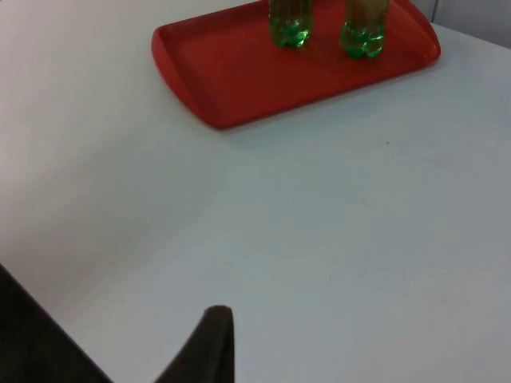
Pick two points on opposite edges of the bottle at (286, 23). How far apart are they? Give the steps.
Actual span ≈ 6.1 cm
Endpoints: (269, 23), (311, 23)
Apparent span = 311 − 269 = 42 px
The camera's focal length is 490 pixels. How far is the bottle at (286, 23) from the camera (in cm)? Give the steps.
Distance = focal length × actual span / apparent span = 490 × 6.1 / 42 = 71.2 cm
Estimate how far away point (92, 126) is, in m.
0.618
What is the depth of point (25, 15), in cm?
81.9
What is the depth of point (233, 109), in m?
0.619
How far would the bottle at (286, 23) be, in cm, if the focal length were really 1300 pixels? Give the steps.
Distance = focal length × actual span / apparent span = 1300 × 6.1 / 42 = 188.8 cm
